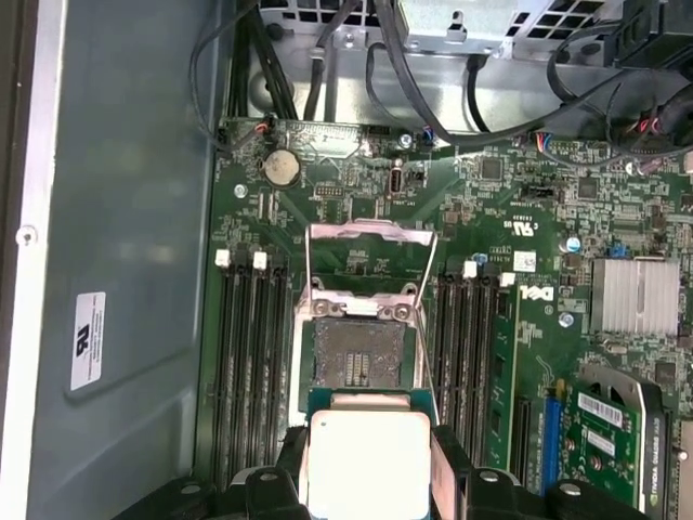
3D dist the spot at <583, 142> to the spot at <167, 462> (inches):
12
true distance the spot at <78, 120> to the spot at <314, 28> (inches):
7
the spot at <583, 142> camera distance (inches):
10
